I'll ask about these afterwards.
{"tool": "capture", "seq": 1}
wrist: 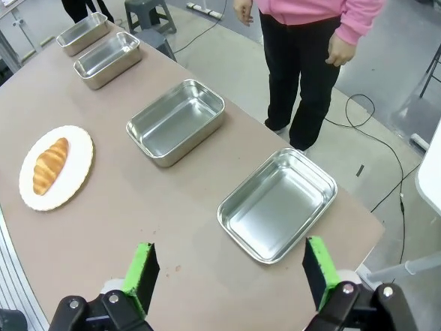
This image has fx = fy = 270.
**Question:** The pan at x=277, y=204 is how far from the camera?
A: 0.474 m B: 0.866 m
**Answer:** A

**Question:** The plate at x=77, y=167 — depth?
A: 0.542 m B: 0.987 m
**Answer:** A

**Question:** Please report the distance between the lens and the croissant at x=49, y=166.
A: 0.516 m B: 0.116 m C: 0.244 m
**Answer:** A

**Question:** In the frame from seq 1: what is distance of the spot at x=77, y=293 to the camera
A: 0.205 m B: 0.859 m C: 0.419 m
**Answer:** C

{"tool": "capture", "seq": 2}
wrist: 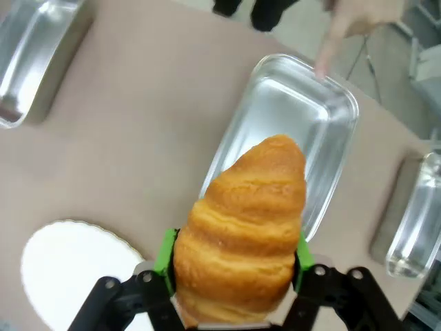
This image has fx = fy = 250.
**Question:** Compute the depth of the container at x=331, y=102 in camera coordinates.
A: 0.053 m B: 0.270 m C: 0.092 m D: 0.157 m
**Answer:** B

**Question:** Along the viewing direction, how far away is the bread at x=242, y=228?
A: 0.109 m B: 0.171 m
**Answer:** A

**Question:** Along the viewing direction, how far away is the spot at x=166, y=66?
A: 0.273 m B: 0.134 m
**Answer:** A

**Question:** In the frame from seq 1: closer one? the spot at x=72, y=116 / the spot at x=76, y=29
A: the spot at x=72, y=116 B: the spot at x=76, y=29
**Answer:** A

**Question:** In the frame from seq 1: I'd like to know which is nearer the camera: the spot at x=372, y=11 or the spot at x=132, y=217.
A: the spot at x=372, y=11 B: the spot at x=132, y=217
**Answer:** B

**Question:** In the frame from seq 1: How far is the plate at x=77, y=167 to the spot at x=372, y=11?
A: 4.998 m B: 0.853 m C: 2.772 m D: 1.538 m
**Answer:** B

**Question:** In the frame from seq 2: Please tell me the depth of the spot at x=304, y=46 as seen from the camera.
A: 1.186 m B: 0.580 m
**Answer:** A

